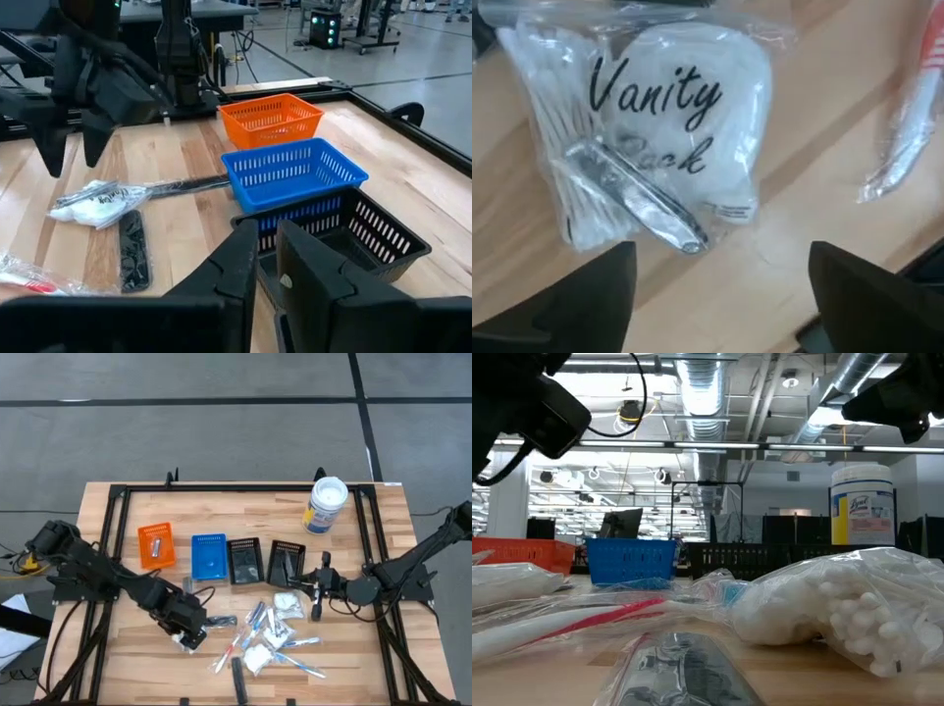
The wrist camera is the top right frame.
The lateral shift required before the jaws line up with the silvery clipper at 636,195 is 3 centimeters left.
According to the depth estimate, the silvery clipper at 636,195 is 15 centimeters from the camera.
